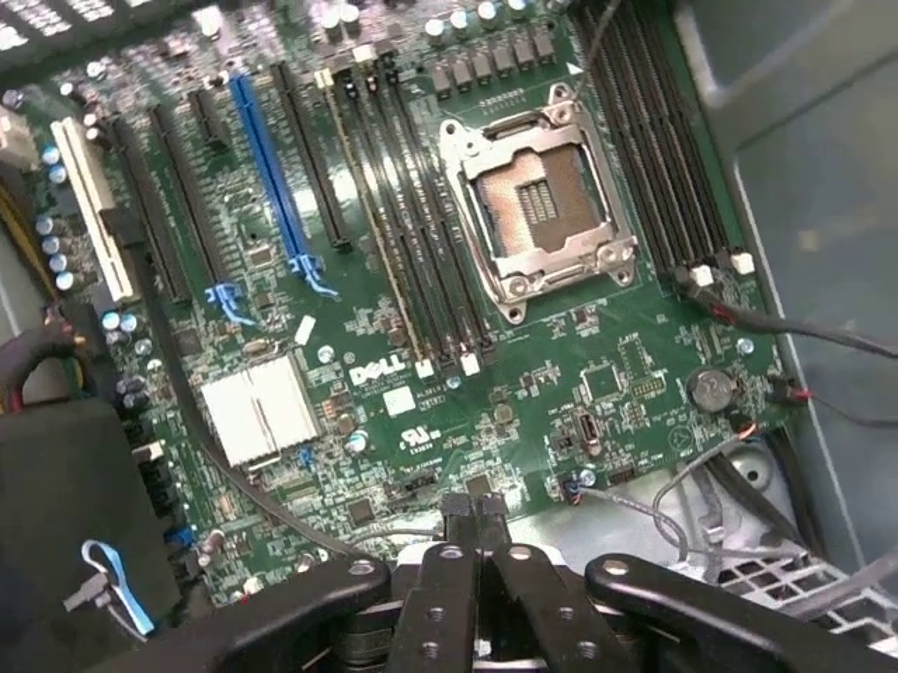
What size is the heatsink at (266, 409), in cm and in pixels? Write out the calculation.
Physical size ≈ 4.5 cm
Endpoints: (215, 428), (305, 395)
Size in pixels = √((305 − 215)² + (428 − 395)²) = 96 px
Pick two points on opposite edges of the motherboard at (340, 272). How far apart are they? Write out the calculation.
Physical size ≈ 31.1 cm
Endpoints: (109, 350), (713, 147)
Size in pixels = √((713 − 109)² + (350 − 147)²) = 637 px
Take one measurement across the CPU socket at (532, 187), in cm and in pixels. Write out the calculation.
Physical size ≈ 8.5 cm
Endpoints: (508, 118), (566, 284)
Size in pixels = √((566 − 508)² + (284 − 118)²) = 176 px
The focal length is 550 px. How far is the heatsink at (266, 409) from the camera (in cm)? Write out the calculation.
Depth = focal length × physical size / size in pixels = 550 × 4.5 / 96 = 25.8 cm
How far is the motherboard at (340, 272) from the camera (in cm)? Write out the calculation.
Depth = focal length × physical size / size in pixels = 550 × 31.1 / 637 = 26.9 cm
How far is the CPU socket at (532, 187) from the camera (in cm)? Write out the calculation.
Depth = focal length × physical size / size in pixels = 550 × 8.5 / 176 = 26.6 cm
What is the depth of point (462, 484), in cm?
27.2
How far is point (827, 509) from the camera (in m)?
0.281
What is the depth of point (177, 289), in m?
0.255
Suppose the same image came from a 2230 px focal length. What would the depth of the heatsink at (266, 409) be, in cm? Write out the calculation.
Depth = focal length × physical size / size in pixels = 2230 × 4.5 / 96 = 104.5 cm
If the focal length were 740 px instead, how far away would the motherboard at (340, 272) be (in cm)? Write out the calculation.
Depth = focal length × physical size / size in pixels = 740 × 31.1 / 637 = 36.1 cm
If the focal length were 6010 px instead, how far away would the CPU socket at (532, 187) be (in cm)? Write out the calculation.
Depth = focal length × physical size / size in pixels = 6010 × 8.5 / 176 = 290.3 cm
